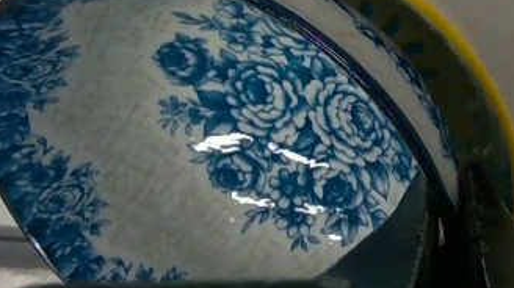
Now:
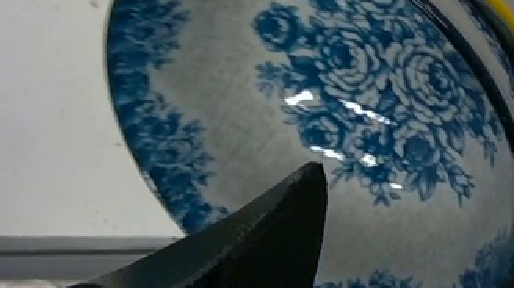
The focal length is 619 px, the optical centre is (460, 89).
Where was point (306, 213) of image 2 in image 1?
on the gripper
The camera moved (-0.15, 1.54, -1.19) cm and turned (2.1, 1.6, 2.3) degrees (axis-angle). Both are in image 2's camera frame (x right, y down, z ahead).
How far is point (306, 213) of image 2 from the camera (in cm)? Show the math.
Match in image 1: it moves with the camera, so can't triangulate
Depth ≈ 12.7 cm
